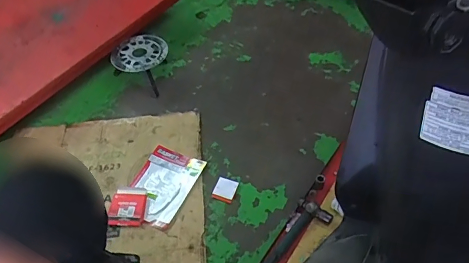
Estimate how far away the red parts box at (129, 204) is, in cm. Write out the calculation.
Opposite edges: (109, 207), (145, 207)
Real size ≈ 11.3 cm
Size in pixels = 145 - 109 = 36 px
Focal length ≈ 420 px
Depth = focal length · real size / size in pixels = 420 · 11.3 / 36 = 131.8 cm
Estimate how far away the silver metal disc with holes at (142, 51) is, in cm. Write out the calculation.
Opposite edges: (113, 66), (165, 40)
Real size ≈ 22.0 cm
Size in pixels = √((165 - 113)² + (66 - 40)²) = 58 px
Depth = focal length · real size / size in pixels = 420 · 22.0 / 58 = 159.3 cm
